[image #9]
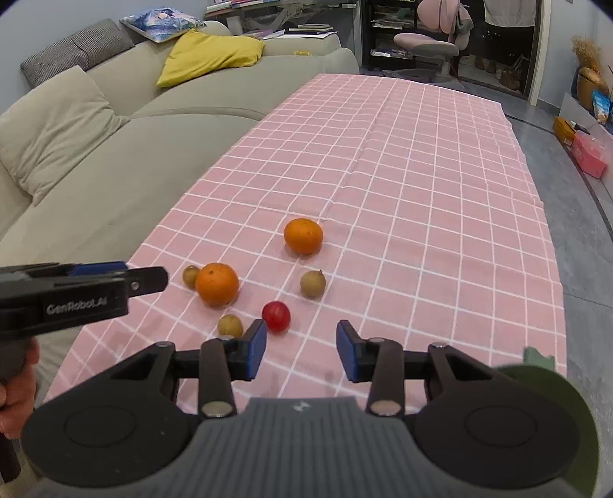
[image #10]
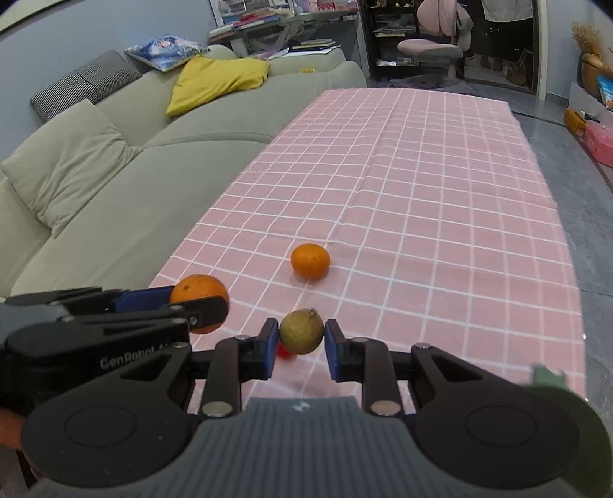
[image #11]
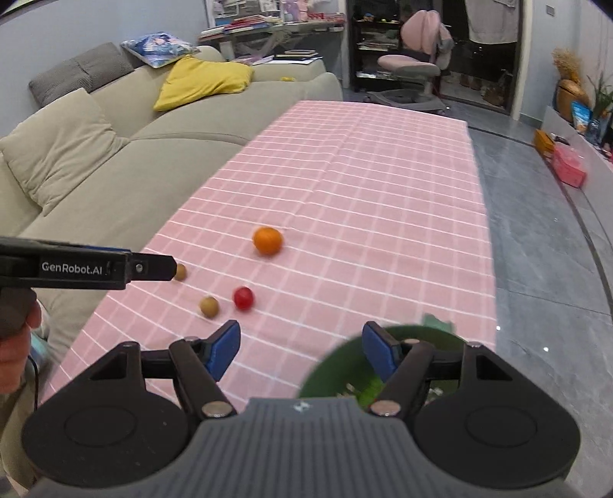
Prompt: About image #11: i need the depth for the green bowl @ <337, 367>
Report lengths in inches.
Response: About 9.8 inches.

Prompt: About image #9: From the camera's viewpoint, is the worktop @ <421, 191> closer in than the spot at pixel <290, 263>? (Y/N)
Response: N

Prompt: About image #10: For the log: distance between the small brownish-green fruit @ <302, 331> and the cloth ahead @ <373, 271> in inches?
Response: About 8.2 inches apart.

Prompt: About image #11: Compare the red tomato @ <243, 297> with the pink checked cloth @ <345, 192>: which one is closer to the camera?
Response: Should be the red tomato.

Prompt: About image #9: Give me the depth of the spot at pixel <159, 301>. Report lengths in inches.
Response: The depth is 12.4 inches.

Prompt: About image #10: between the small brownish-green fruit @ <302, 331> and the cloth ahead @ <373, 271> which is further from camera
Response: The cloth ahead is farther.

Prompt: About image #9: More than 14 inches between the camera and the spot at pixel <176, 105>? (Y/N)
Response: Y

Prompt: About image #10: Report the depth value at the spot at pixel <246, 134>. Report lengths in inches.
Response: It's 28.8 inches away.

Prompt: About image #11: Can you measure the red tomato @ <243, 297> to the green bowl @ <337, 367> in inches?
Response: They're about 6.5 inches apart.

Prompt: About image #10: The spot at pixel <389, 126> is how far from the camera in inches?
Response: Close to 22.7 inches.

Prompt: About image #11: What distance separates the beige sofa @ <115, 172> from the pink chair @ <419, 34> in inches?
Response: Straight line: 85.6 inches.

